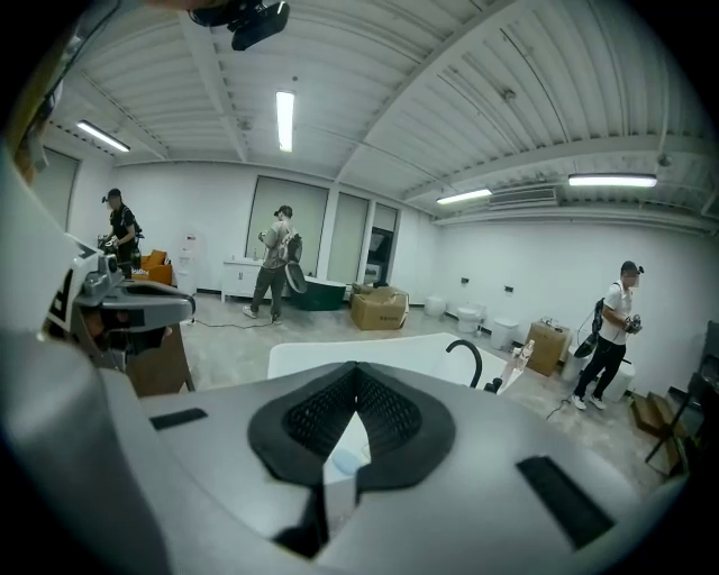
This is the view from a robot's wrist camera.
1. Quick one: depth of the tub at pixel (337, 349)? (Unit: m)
1.03 metres.
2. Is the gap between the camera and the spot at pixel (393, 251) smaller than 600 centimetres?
Yes.
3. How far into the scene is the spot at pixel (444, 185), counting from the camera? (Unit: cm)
261 centimetres.
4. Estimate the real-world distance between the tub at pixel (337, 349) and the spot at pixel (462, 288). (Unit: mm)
3866 millimetres.
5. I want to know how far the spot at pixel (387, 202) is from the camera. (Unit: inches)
154 inches.
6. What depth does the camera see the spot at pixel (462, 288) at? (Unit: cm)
381 centimetres.
